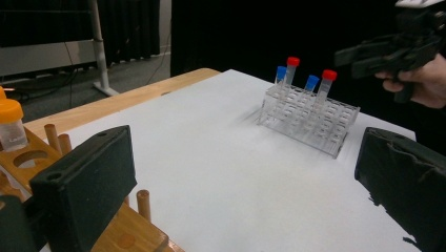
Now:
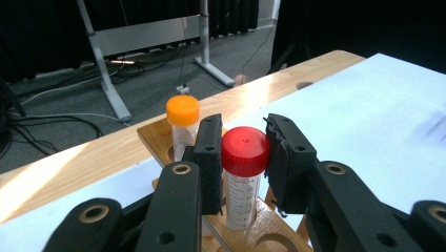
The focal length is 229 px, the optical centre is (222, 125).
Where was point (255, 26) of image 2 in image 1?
[157, 52]
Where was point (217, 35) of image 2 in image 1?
[118, 60]
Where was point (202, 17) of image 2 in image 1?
[96, 42]
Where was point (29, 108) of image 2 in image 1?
out of view
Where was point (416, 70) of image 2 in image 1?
[252, 80]
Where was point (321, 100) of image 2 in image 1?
[174, 103]
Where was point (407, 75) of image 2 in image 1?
[246, 83]
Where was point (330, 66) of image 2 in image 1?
[194, 80]
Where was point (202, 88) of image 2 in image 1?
hidden
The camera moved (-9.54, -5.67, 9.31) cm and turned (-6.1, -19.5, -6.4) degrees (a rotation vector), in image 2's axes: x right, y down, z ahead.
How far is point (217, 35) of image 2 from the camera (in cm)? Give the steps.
Same point in image 1: (118, 60)
Lens distortion: small
With the camera's turn undone = (118, 60) rotated by (6.1, 19.5, 6.4) degrees = (209, 33)
Shift in x = 209 - 217 = -8 px, too small to triangulate
Depth by eye ≈ 227.7 cm
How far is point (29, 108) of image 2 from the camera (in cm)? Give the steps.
Same point in image 1: out of view, so can't triangulate
Depth by eye ≈ 136.6 cm
